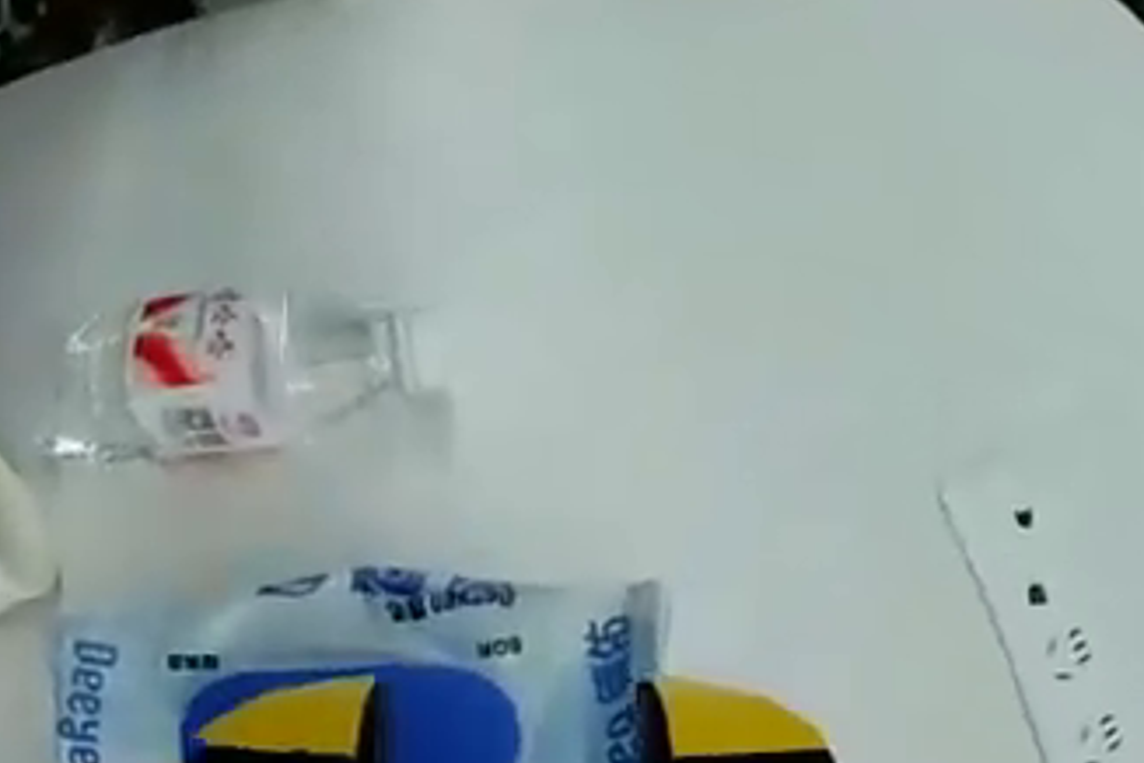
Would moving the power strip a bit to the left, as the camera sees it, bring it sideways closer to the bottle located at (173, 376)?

yes

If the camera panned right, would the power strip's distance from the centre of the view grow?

no

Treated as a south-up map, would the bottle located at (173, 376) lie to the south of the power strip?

yes

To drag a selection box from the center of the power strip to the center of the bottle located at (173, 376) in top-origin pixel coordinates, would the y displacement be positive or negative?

negative

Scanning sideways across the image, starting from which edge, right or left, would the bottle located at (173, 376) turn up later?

right

